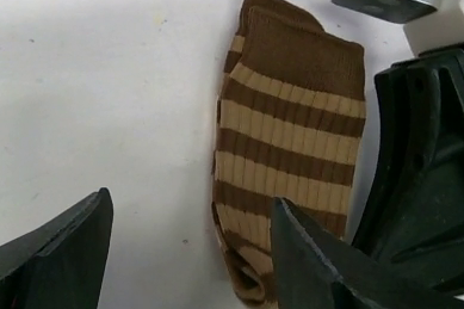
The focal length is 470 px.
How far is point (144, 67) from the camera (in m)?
0.22
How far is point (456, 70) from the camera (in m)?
0.19
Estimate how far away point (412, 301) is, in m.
0.07
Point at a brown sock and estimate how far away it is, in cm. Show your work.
Position in the image: (290, 102)
Opposite edges: (255, 308), (309, 14)
Size in pixels = sqrt((309 - 255)^2 + (308 - 14)^2) = 299 px
Actual size: about 14.7 cm
Distance from the camera = focal length * actual size / size in pixels = 470 * 14.7 / 299 = 23.1 cm
